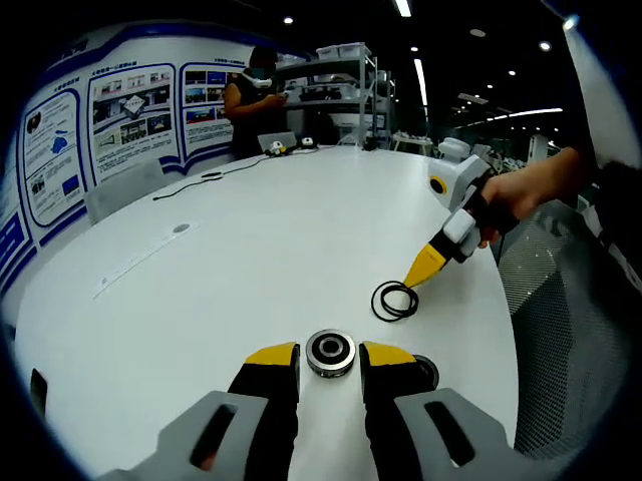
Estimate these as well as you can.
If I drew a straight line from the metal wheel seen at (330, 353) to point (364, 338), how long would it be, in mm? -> 46
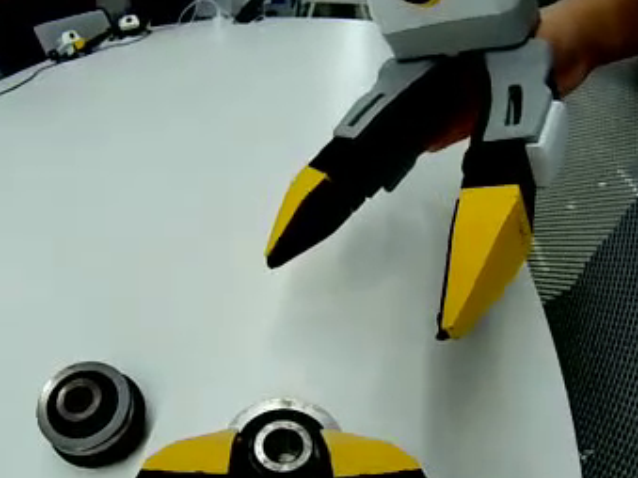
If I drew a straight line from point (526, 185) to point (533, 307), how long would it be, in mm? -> 110
